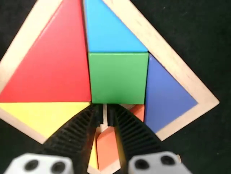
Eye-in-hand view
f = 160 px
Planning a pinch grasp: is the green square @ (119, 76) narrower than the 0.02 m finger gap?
no
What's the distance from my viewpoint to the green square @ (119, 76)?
Somewhere near 11.8 cm.
